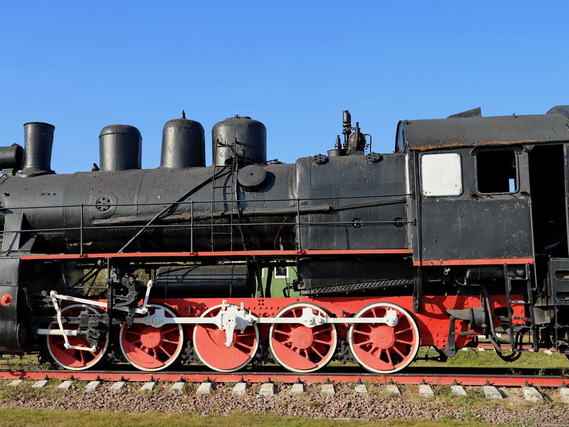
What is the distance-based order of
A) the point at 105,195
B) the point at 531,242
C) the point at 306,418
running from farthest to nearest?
1. the point at 105,195
2. the point at 531,242
3. the point at 306,418

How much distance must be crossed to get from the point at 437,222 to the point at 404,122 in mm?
1811

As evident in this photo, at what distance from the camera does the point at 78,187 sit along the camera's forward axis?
10.8m

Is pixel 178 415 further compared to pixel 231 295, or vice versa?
pixel 231 295

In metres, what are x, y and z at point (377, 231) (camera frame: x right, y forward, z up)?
(1.50, 9.55, -0.30)

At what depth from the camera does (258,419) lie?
7.40 meters

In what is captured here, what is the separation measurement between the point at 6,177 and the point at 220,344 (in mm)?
5449

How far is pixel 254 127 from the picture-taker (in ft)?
36.8

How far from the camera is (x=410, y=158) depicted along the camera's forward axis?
933cm

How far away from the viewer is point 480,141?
9.09 m

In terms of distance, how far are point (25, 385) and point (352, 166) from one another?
634cm

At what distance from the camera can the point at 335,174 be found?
9870 millimetres

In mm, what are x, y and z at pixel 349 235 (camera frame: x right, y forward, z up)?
(1058, 9592, -355)

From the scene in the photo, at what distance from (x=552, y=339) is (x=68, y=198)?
852 centimetres

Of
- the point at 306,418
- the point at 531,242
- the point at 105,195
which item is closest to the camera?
the point at 306,418

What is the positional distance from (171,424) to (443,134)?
581 centimetres

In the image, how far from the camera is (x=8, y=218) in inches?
422

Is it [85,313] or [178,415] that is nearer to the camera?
[178,415]

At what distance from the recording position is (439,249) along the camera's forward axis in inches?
356

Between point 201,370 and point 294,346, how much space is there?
1922 millimetres

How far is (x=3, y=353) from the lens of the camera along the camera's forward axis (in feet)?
32.9

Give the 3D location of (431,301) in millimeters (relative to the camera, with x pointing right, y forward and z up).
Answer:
(2364, 9584, -1414)
